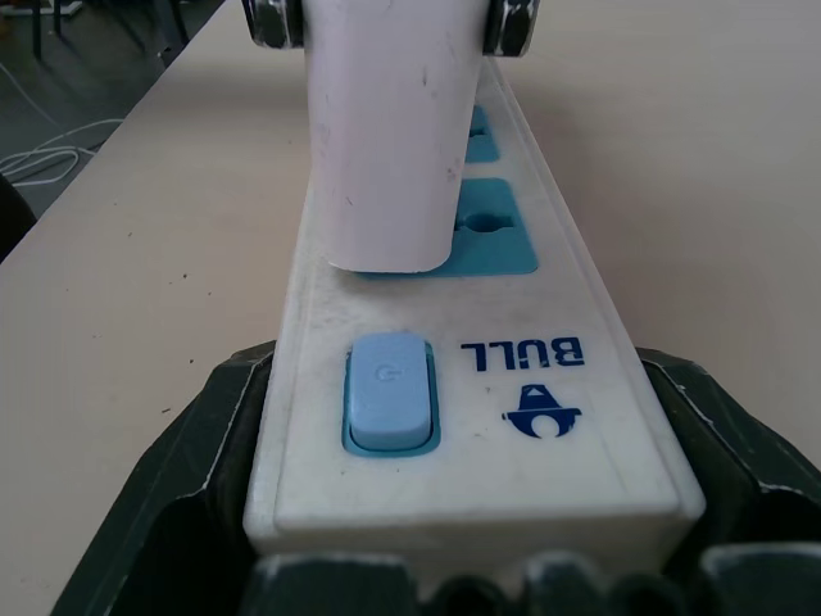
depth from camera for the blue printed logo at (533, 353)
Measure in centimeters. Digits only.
7.6
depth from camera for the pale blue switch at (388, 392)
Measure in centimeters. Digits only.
6.9
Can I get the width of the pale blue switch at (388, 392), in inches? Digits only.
0.5
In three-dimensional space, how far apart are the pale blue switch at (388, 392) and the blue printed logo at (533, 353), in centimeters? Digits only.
2.3
